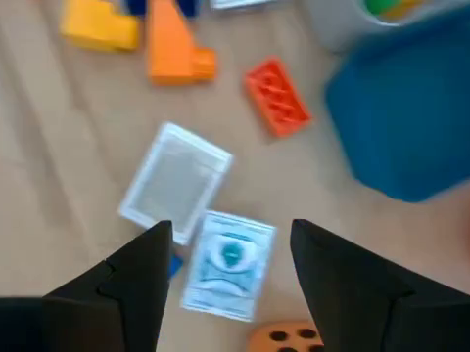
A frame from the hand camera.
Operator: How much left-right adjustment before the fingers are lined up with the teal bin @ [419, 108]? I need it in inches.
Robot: 7.9 in to the right.
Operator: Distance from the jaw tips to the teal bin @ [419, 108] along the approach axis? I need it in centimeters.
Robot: Close to 21.0 cm.
